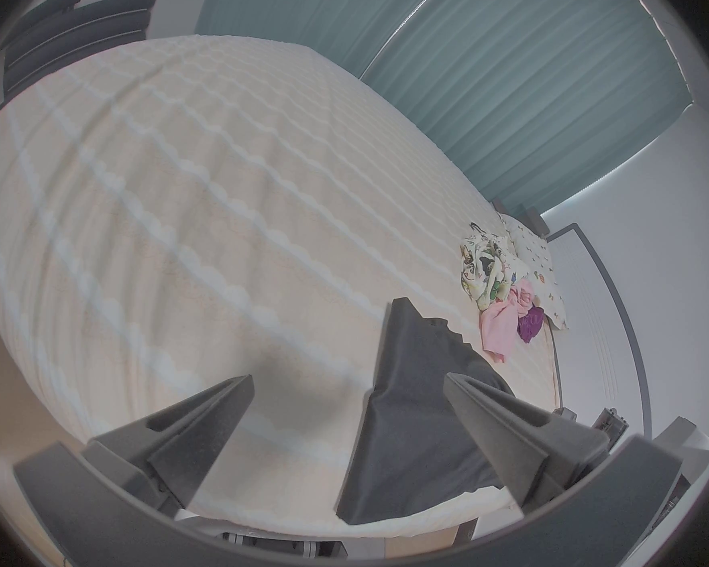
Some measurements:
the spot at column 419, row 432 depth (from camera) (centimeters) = 18.2
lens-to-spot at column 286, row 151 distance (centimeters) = 26.5
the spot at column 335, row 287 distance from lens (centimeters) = 22.4
